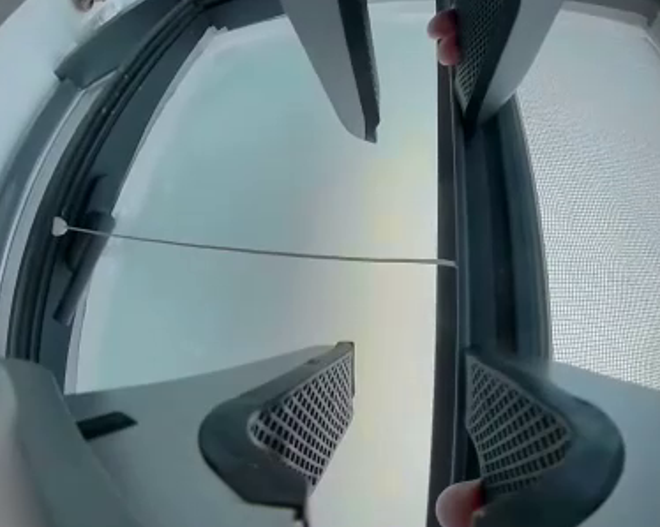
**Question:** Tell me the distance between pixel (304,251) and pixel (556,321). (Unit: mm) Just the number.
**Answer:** 189

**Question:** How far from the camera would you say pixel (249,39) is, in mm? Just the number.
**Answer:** 341

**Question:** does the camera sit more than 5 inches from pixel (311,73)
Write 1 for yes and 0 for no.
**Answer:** 1

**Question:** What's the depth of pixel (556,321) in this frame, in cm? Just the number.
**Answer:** 14

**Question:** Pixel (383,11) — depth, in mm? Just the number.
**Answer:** 267

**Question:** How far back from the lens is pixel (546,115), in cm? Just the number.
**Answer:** 16

